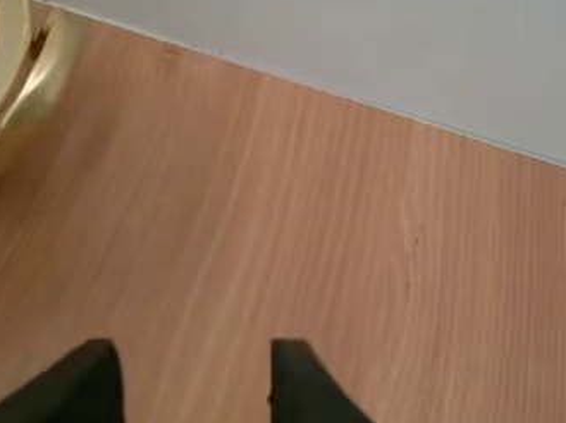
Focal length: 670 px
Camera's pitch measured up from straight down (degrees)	33°
